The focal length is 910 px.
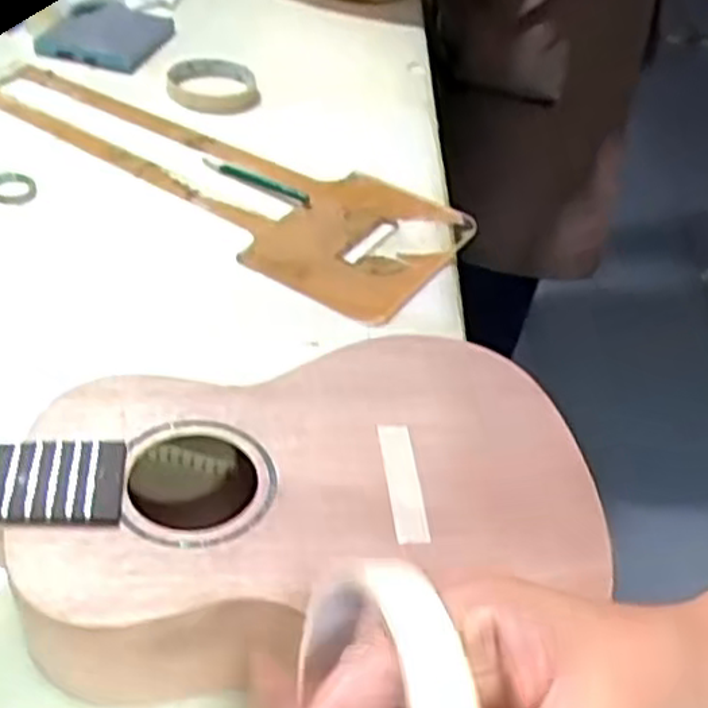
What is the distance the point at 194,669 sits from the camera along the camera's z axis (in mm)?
387

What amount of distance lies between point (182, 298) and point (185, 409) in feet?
0.682

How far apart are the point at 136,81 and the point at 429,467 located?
0.545 metres

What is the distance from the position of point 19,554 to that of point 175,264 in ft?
1.042

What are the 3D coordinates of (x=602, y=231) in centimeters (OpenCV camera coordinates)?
(33.4, -16.5, 124.1)

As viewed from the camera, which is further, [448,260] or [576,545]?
[448,260]

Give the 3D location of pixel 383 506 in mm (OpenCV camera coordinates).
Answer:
(14, 70, 415)

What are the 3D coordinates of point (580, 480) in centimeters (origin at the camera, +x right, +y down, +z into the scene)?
(10.6, 5.9, 42.6)

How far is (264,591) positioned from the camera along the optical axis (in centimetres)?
37.1

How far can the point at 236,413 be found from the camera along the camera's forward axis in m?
0.446

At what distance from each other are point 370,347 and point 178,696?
0.656 ft

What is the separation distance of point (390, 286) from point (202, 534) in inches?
12.10

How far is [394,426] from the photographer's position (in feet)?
1.474

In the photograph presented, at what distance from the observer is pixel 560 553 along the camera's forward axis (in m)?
0.401

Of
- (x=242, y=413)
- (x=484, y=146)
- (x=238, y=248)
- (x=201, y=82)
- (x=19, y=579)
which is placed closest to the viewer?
(x=19, y=579)

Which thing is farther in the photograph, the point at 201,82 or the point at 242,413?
the point at 201,82

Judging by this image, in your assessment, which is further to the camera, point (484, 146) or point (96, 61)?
point (484, 146)

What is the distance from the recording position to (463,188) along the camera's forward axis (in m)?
1.075

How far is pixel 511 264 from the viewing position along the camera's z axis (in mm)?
1234

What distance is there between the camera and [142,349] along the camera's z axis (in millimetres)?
617

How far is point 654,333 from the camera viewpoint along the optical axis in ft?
5.871

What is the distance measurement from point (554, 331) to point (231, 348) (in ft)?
3.822

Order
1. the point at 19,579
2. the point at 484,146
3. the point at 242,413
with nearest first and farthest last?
the point at 19,579 → the point at 242,413 → the point at 484,146
